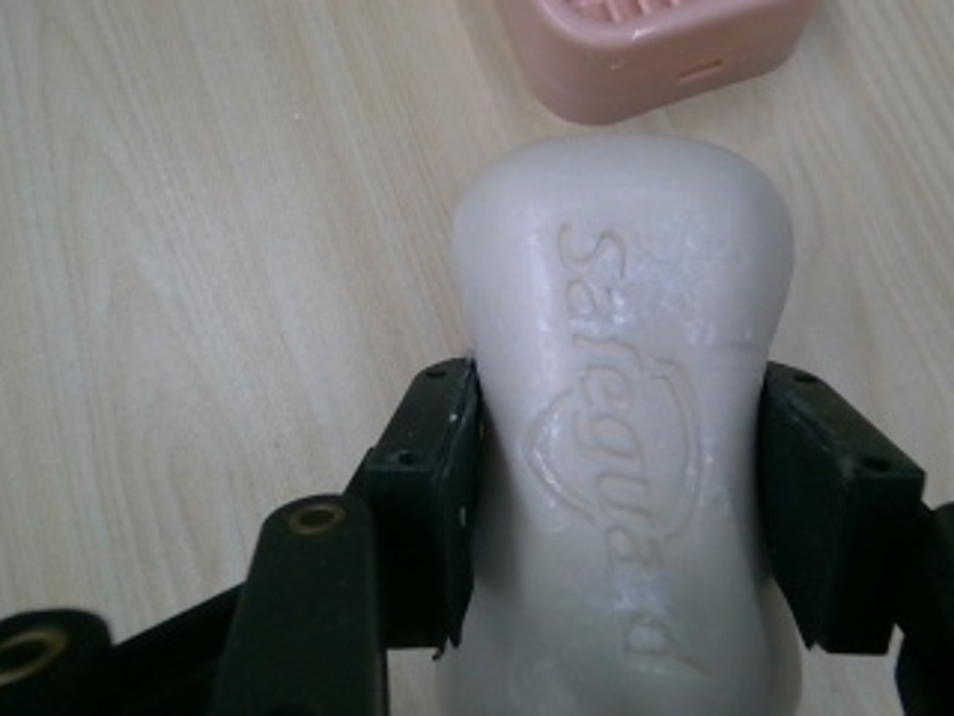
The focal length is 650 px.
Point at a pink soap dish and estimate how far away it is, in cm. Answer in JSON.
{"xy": [615, 55], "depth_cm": 16.0}
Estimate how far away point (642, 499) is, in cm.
6.9
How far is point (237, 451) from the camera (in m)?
0.17
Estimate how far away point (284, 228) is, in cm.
18.2
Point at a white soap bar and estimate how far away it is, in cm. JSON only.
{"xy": [624, 249], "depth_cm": 7.3}
